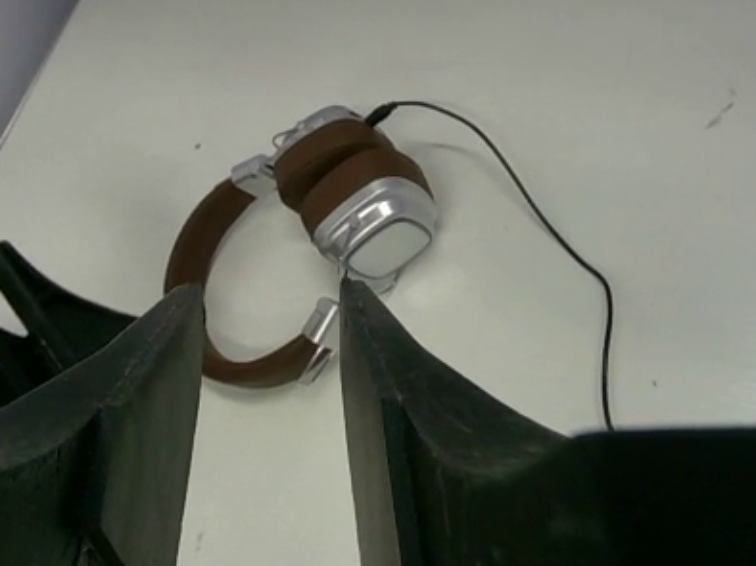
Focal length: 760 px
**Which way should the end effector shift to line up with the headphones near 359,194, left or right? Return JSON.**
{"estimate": "right"}

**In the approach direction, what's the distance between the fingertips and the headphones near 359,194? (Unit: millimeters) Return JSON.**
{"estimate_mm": 193}

